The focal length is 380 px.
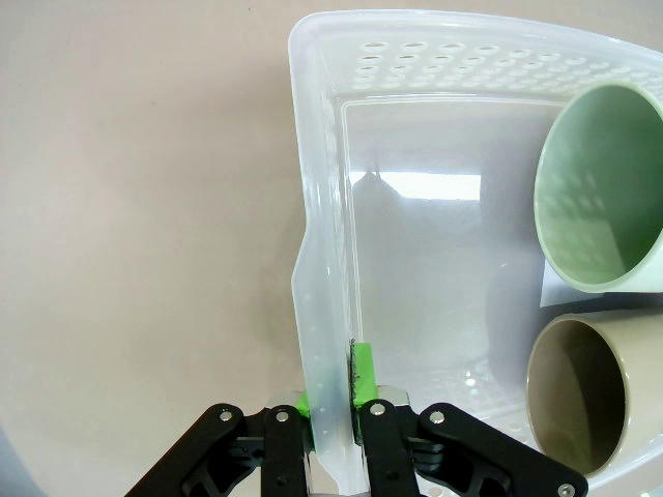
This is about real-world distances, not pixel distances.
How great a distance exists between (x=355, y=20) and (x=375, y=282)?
129mm

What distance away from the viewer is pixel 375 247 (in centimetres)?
18.7

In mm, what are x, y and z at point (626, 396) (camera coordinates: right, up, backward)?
(124, -60, -114)

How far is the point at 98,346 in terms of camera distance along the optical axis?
0.700 ft

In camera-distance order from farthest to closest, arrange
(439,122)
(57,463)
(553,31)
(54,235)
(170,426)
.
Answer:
(57,463)
(170,426)
(54,235)
(439,122)
(553,31)

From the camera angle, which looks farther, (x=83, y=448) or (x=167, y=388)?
(x=83, y=448)

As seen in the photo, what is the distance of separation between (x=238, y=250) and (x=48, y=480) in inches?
14.91

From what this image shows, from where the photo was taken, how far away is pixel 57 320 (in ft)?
0.69

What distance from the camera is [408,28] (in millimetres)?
96

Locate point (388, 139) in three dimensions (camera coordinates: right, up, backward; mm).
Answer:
(28, 54, -172)

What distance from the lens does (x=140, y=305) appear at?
20.3 cm

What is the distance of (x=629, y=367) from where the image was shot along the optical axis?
0.12 meters

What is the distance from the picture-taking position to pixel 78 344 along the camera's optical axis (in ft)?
0.70

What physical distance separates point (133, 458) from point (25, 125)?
260 mm

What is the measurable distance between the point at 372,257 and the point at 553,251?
0.09m

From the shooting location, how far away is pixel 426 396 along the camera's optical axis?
21.1 centimetres

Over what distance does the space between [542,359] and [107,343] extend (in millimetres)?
272

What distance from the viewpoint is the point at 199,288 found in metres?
0.20

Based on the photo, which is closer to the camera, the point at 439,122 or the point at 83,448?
the point at 439,122

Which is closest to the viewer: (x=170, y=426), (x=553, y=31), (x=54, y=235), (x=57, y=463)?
(x=553, y=31)

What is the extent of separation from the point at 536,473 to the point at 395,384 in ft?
0.45

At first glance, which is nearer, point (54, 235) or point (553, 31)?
point (553, 31)

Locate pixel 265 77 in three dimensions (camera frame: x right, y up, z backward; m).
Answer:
(-0.031, 0.085, -0.166)
